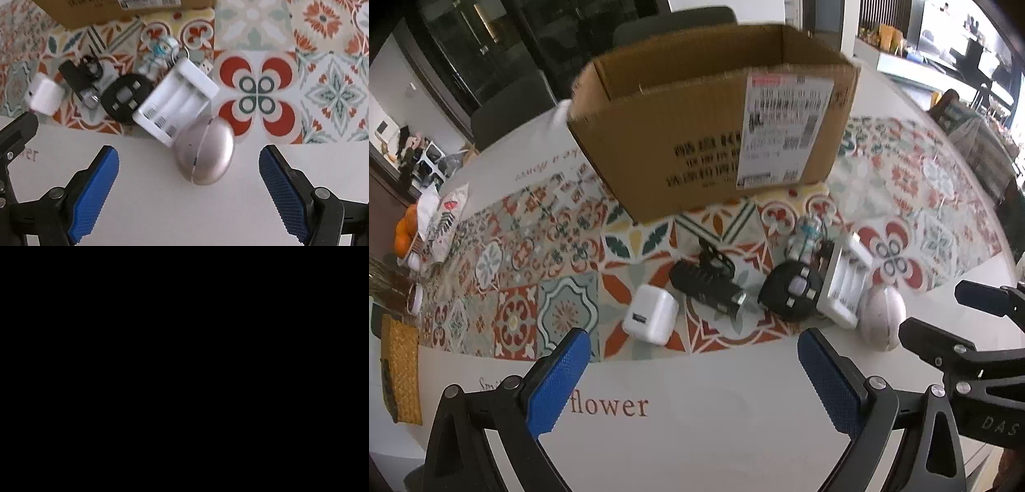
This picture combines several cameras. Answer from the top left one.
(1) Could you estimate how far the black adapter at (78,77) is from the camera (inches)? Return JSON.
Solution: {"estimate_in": 9.2}
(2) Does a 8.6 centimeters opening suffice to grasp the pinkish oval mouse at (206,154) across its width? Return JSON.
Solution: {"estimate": true}
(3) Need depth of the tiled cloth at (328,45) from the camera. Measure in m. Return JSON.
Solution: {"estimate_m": 0.215}
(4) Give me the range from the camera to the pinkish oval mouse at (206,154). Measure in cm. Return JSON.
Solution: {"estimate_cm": 17.8}
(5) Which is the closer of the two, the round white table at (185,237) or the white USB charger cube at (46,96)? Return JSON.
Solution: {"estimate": "round white table"}
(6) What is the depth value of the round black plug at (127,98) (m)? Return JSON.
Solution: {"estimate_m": 0.211}
